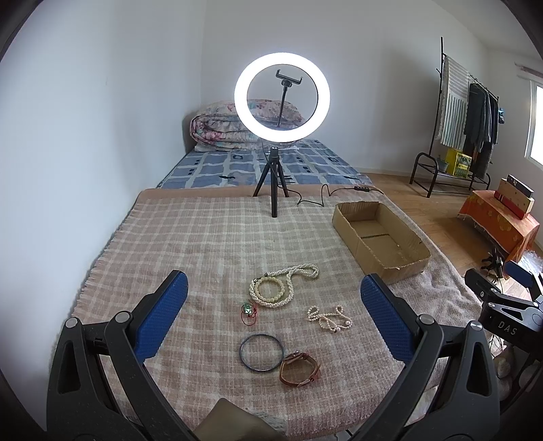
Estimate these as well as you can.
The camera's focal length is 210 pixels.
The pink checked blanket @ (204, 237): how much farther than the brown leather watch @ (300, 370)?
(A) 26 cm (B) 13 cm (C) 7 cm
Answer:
(A)
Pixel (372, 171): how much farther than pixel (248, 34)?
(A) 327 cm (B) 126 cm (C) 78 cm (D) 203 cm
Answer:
(C)
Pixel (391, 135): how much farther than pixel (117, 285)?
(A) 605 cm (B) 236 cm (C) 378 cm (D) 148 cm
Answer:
(D)
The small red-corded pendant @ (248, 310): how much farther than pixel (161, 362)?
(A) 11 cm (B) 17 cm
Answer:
(A)
